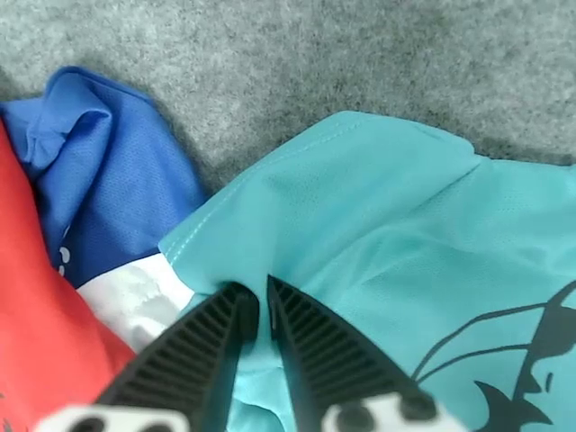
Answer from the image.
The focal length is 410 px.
> From the camera, how far is the blue shirt near (109, 189) in centimeters? Digits only.
17.4
> How far back from the lens is the point at (238, 163) in centimeters? Digits only.
18.3
> Depth reading at the point at (139, 225) in centimeters? Digits only.
17.6
> Give me the range from the camera to the point at (18, 192). [centimeters] Digits only.
15.4
